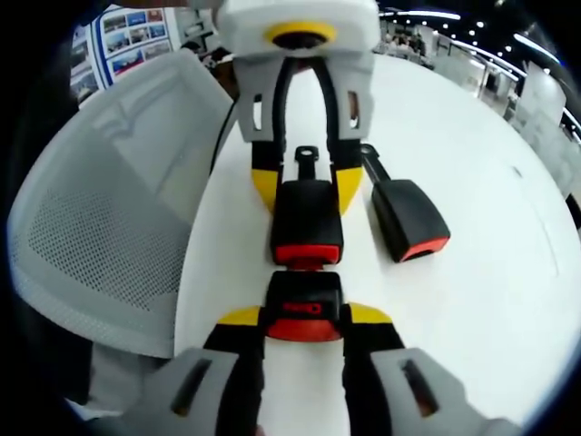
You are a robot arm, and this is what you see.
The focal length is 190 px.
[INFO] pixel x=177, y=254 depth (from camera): 17.6 cm
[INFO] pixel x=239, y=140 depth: 26.1 cm
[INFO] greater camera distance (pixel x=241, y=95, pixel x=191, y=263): pixel x=191, y=263
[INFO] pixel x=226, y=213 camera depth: 18.4 cm
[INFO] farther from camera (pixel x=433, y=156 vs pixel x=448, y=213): pixel x=433, y=156
